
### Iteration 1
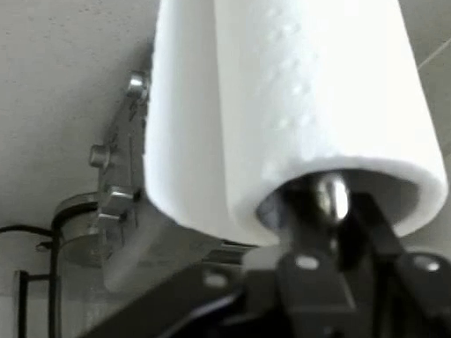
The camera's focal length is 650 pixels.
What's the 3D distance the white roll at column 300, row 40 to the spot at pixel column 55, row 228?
858 mm
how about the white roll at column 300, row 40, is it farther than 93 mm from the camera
yes
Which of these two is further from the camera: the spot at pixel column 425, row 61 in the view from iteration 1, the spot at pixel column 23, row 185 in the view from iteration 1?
the spot at pixel column 23, row 185 in the view from iteration 1

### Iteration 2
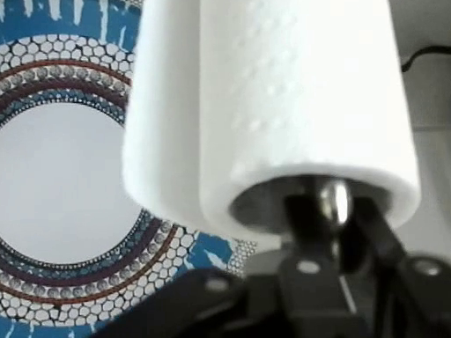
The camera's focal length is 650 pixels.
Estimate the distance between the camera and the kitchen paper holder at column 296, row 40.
156 mm
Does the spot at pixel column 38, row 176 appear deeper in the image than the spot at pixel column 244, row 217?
yes
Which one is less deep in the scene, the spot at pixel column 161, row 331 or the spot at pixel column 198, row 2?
the spot at pixel column 161, row 331
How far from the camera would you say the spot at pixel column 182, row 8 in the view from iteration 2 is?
186 mm
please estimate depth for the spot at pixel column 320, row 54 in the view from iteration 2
154 mm

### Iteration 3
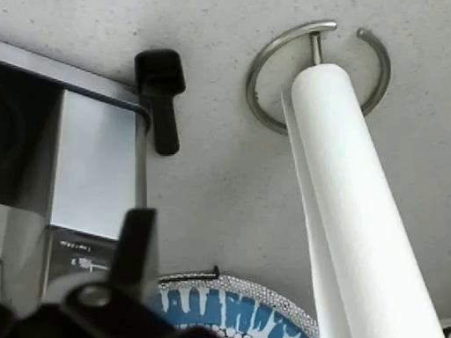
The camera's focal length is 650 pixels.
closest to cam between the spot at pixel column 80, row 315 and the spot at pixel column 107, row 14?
the spot at pixel column 80, row 315
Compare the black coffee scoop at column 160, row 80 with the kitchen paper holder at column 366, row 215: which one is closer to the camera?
the kitchen paper holder
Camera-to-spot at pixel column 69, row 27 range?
556 mm
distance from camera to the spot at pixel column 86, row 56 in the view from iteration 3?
579 mm
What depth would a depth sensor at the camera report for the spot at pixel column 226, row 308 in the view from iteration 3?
831 mm
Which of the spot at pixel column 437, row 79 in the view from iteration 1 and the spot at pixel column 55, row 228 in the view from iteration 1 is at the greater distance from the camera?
the spot at pixel column 55, row 228 in the view from iteration 1
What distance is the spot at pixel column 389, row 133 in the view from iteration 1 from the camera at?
147 mm
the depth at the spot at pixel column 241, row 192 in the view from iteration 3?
730 mm
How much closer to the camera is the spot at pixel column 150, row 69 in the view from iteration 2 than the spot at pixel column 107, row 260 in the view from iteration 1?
510 mm
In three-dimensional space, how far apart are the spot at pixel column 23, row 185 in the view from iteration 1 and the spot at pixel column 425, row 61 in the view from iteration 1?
557 mm
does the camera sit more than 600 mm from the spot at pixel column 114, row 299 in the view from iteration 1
yes
